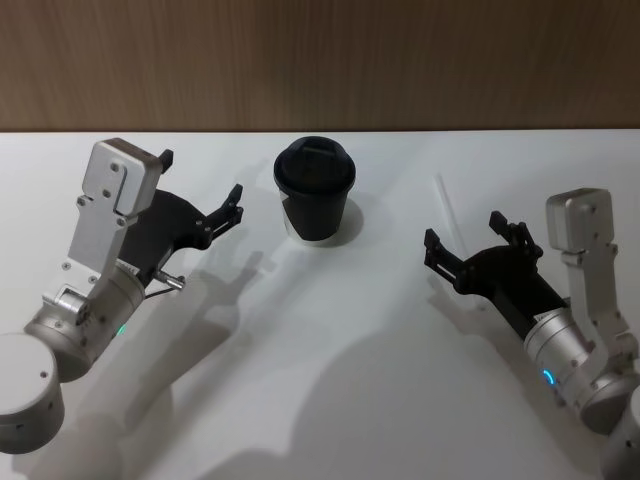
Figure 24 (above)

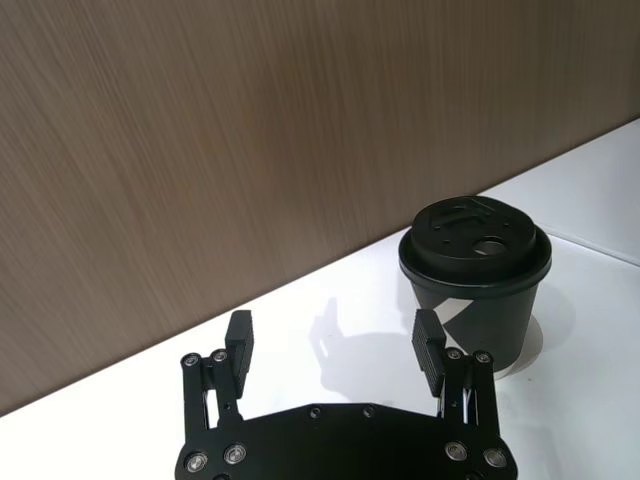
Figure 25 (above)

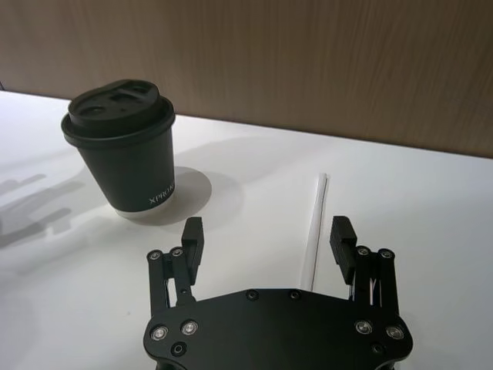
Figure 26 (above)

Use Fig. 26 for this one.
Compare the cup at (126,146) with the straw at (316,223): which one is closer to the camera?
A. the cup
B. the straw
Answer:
A
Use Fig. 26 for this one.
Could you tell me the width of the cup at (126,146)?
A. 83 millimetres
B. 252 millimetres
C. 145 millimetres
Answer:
A
